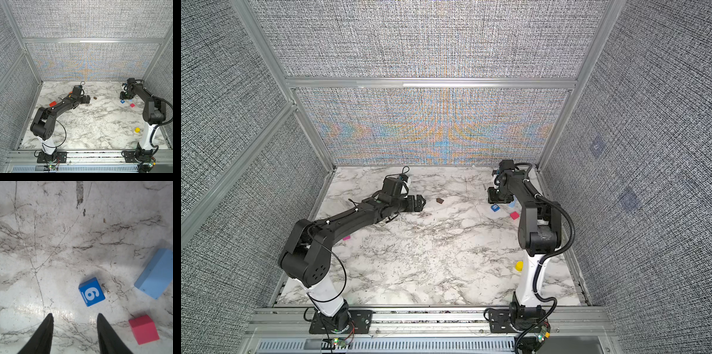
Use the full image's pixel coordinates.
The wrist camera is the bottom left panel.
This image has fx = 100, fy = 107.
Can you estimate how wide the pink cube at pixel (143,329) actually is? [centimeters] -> Something like 3.2 cm.
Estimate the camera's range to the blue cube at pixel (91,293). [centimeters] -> 13.9 cm.
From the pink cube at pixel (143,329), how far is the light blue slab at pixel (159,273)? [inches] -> Around 3.1 in, point to point.
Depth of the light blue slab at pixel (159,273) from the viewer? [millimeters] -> It's about 126 mm away.
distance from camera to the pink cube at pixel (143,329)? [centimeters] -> It's roughly 13.9 cm from the lens.
